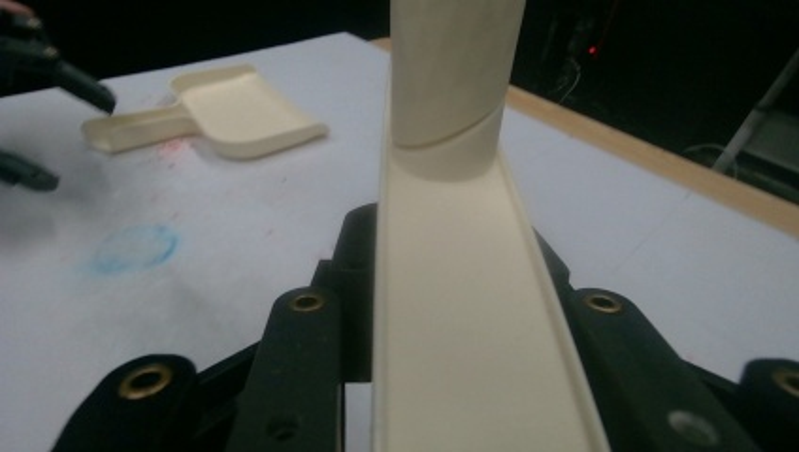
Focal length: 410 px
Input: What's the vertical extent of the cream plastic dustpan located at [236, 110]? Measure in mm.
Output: 20 mm.
